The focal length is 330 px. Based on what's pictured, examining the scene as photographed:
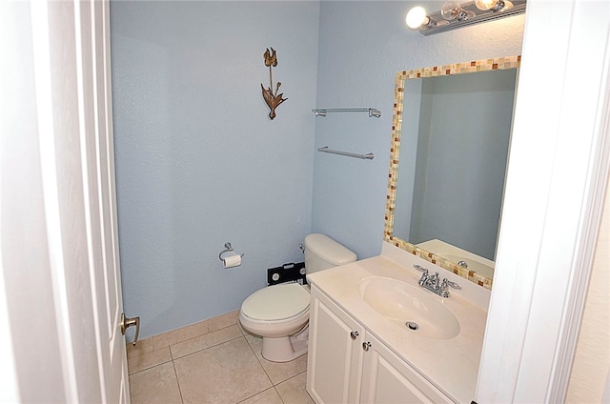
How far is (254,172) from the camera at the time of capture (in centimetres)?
242

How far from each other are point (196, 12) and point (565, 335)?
2.31 m

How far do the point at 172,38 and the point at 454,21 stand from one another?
5.14 feet

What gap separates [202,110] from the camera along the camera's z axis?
2158 millimetres

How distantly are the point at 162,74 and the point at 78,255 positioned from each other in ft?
5.95

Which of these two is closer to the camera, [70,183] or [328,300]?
[70,183]

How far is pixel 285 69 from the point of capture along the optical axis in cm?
239

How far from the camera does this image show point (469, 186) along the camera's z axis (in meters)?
1.58

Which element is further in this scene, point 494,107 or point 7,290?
point 494,107

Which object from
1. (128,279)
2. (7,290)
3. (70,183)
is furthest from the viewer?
(128,279)

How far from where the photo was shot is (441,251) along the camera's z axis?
1708 millimetres

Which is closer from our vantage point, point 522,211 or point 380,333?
point 522,211

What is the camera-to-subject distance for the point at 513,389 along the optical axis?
1.97ft

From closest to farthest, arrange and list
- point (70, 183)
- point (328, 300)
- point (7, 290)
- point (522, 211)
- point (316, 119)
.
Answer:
point (7, 290) < point (70, 183) < point (522, 211) < point (328, 300) < point (316, 119)

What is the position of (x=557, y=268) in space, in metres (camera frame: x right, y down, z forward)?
(0.41, 0.11, 0.53)

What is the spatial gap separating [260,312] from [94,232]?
158 centimetres

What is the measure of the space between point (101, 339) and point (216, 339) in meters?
1.97

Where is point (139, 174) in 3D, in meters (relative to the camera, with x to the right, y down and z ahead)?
(-1.02, -0.17, 2.03)

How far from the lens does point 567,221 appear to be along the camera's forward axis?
20.1 inches

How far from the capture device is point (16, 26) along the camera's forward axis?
0.95 feet

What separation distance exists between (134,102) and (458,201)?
1890 mm

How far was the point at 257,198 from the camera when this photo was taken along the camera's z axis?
249cm

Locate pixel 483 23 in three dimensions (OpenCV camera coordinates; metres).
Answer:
(0.77, -0.77, 1.42)
